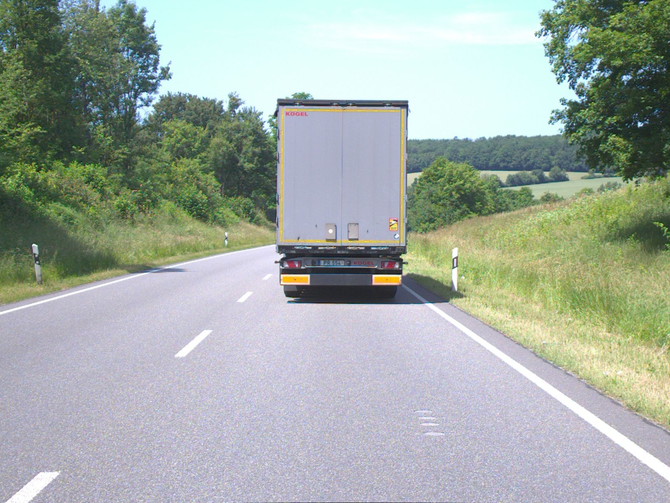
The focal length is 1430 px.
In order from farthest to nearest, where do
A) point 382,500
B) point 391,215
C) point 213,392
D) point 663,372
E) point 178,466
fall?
point 391,215
point 663,372
point 213,392
point 178,466
point 382,500

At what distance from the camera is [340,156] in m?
27.0

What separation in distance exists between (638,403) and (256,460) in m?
4.17

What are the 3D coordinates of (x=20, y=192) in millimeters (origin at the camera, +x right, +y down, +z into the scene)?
(-12544, -2331, 57371)

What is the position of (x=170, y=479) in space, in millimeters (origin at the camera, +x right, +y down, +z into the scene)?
(-995, 1367, 8672)

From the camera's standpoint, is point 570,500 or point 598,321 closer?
point 570,500

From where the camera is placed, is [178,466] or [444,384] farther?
[444,384]

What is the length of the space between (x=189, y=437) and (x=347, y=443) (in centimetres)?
122

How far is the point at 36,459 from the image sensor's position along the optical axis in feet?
30.7

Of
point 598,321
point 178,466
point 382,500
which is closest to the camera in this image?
point 382,500

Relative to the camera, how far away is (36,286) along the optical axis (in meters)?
32.9

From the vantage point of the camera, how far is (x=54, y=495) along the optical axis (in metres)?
8.09

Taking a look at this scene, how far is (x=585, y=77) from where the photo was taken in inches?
1572

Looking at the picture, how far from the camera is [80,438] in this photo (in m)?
10.3

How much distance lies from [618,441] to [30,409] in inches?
189

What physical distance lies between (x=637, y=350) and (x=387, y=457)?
9.18m

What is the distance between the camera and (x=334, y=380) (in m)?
14.3

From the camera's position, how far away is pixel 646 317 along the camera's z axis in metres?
21.4

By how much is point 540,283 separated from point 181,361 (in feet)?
53.2

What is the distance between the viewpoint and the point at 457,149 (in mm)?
26978

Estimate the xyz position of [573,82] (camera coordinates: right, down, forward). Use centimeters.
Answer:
(668, -469, 4008)

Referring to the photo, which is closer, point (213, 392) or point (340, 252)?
point (213, 392)

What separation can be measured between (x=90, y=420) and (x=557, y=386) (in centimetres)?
492
